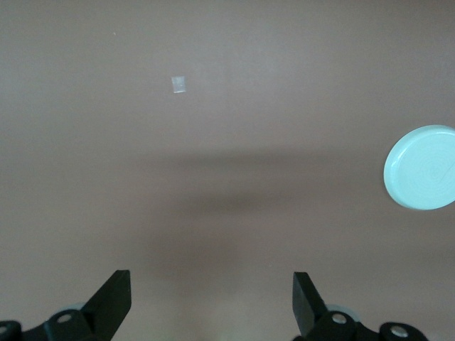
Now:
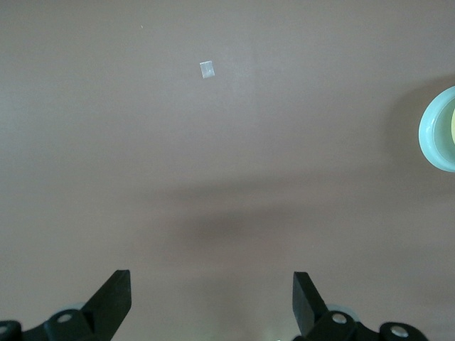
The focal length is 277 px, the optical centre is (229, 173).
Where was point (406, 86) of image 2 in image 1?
[376, 121]
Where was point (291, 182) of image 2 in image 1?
[254, 202]
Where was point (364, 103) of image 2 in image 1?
[333, 133]
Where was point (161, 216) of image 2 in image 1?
[124, 223]
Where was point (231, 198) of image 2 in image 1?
[194, 212]
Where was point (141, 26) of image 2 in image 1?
[114, 33]
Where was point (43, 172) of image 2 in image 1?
[8, 170]
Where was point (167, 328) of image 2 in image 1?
[124, 327]
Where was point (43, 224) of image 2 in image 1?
[6, 219]
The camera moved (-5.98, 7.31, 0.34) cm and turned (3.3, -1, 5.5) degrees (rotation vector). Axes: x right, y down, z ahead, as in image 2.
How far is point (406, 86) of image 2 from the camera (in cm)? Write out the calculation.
In image 1: (376, 121)
Lens distortion: small
Corrected for the turn = (376, 121) rotated by (-3.3, 1, -5.5) degrees = (376, 123)
Disparity in y = 123 - 86 = 37 px
Pixels from centre = 123 - 173 = -50 px
Depth = (focal length · move down - pixels from centre · move ahead) / disparity = (277 · 7.31 - (-50) · 0.34) / 37 = (2024.87 - (-17)) / 37 = 2041.87 / 37 = 55.2 cm
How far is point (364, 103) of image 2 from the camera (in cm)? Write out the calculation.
In image 1: (333, 133)
Lens distortion: small
Corrected for the turn = (333, 133) rotated by (-3.3, 1, -5.5) degrees = (334, 139)
Disparity in y = 139 - 103 = 36 px
Pixels from centre = 139 - 173 = -34 px
Depth = (focal length · move down - pixels from centre · move ahead) / disparity = (277 · 7.31 - (-34) · 0.34) / 36 = (2024.87 - (-11.56)) / 36 = 2036.43 / 36 = 56.6 cm
